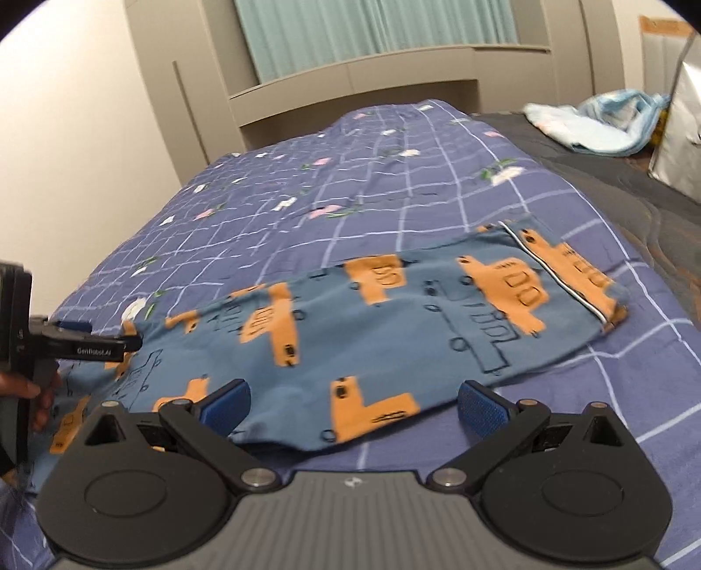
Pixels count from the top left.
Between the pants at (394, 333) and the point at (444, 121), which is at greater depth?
the point at (444, 121)

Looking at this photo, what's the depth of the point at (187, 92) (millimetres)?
1435 millimetres

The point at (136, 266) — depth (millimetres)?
503 millimetres

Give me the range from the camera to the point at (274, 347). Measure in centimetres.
21.0 centimetres

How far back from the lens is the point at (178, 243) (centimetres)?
51.6 centimetres

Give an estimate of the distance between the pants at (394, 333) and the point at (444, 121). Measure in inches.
29.0 inches

